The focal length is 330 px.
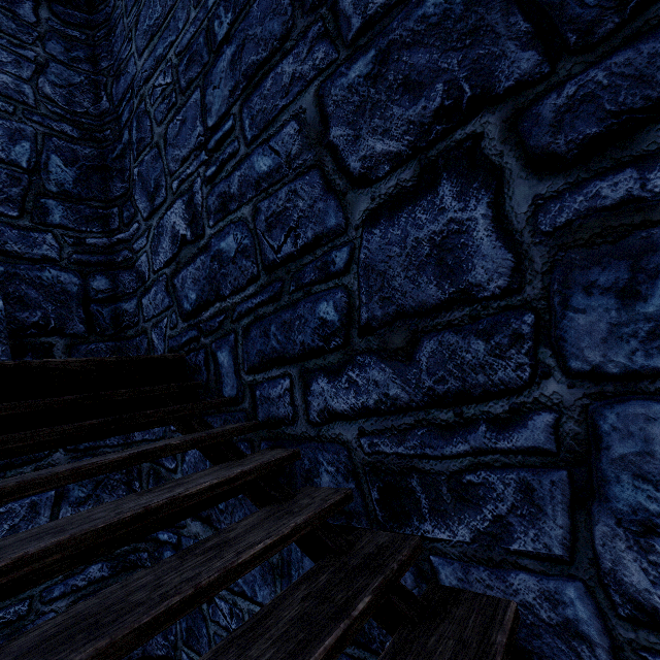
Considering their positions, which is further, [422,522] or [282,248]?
[282,248]

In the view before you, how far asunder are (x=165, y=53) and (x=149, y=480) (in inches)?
180

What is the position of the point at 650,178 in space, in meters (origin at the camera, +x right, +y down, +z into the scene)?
(1.12, -0.53, 1.15)

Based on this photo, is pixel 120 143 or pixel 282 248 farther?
pixel 120 143

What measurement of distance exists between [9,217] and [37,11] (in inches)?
119

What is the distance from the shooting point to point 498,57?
1.46 meters

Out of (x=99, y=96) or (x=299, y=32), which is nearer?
(x=299, y=32)

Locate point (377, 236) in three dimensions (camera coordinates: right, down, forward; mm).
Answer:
(267, -520, 1838)

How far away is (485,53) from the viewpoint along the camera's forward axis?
1496mm

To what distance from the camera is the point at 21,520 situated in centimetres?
304

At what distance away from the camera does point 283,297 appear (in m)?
2.31

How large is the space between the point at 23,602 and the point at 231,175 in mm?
4151

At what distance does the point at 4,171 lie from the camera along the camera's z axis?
359cm

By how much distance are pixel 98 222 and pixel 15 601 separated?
3924 millimetres

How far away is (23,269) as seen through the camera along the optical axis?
3.50m

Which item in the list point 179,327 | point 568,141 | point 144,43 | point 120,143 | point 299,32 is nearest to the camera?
point 568,141

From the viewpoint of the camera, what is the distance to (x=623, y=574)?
1184 millimetres

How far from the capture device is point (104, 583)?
3.36 m

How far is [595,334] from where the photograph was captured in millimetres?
1240

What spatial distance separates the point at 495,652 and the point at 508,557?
47cm

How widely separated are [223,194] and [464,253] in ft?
6.98

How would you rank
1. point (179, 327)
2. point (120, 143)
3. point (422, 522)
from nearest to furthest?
point (422, 522) → point (179, 327) → point (120, 143)

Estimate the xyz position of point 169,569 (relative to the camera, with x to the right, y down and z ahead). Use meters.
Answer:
(-0.57, 0.85, 1.17)
